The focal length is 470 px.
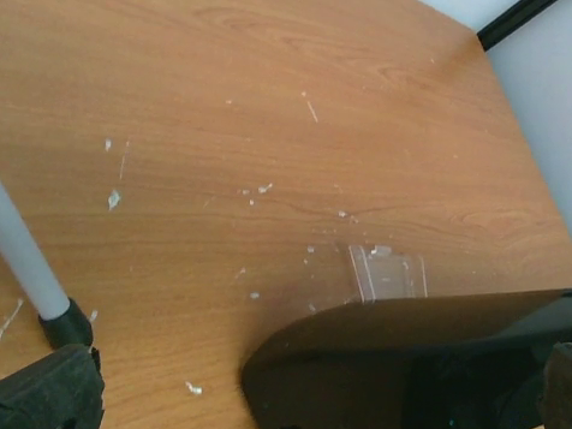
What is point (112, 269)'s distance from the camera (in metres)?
0.272

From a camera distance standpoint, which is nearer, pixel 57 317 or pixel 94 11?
pixel 57 317

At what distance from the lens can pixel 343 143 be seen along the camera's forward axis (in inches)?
17.75

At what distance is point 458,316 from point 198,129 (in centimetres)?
22.8

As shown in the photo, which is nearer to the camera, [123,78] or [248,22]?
[123,78]

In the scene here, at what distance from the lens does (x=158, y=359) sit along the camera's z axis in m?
0.267

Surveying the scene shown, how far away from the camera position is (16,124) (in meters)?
0.274

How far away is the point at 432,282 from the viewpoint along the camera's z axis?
0.443 m

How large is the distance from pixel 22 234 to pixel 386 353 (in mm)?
165

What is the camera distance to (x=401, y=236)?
17.55 inches

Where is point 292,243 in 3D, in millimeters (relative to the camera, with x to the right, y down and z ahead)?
(5, 22, 361)

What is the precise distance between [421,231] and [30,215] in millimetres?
344

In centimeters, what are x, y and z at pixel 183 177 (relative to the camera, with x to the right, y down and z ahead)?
(-7.0, -2.6, 32.7)

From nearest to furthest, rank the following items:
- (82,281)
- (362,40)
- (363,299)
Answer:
(82,281), (363,299), (362,40)

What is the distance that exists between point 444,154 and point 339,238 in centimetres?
24.6

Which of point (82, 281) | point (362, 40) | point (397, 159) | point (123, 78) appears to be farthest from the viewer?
point (362, 40)

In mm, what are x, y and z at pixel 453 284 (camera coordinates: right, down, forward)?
(168, 70, 464)

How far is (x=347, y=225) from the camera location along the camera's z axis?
406 mm

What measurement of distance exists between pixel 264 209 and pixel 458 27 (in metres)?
0.625

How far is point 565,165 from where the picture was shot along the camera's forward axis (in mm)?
747

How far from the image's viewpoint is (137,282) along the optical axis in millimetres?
278

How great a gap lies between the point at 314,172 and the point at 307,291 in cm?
11.1

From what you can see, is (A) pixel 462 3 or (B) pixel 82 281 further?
(A) pixel 462 3
